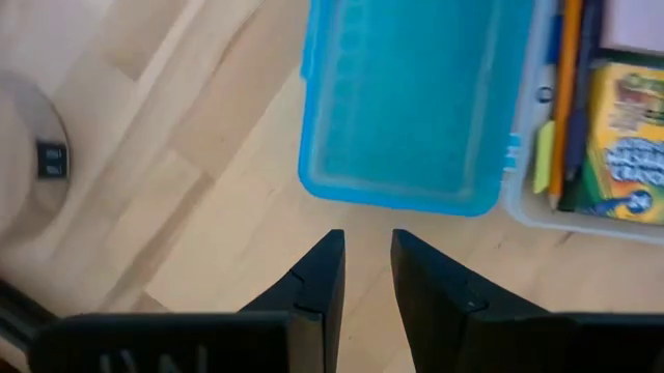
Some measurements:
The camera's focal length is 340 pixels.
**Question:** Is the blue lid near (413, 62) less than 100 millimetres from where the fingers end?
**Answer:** no

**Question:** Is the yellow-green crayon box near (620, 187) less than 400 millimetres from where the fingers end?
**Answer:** yes

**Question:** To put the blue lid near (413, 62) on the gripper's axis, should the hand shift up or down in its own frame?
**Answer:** up

